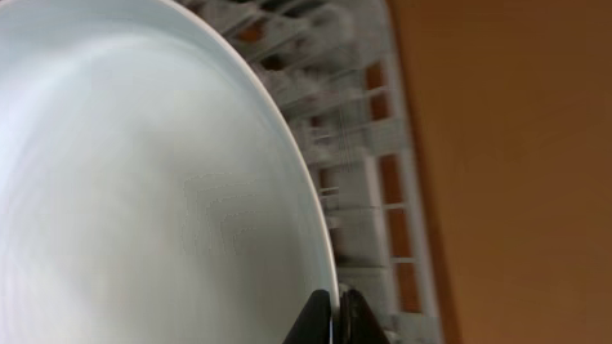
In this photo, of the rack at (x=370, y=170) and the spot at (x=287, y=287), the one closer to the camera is the spot at (x=287, y=287).
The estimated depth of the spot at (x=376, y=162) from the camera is 42.3 cm.
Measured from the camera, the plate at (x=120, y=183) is 14.9 cm away.
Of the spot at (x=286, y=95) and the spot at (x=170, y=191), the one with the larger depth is the spot at (x=286, y=95).
